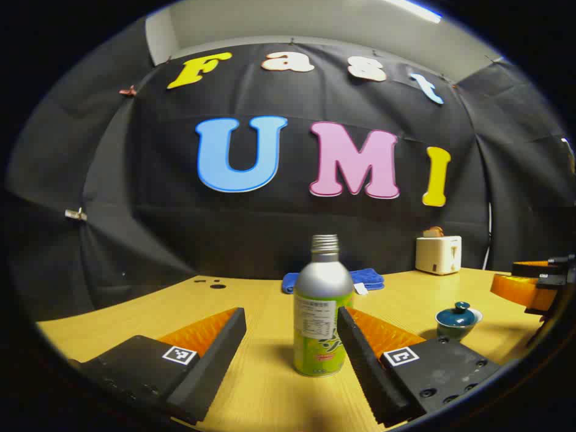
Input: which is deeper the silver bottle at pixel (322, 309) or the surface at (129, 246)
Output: surface at (129, 246)
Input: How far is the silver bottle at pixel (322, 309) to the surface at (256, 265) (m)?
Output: 0.528
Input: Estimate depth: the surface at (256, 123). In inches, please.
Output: 25.1
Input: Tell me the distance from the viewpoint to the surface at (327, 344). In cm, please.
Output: 16.7
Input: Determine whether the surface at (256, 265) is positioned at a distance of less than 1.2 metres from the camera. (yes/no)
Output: yes
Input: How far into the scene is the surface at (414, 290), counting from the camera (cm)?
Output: 48.0
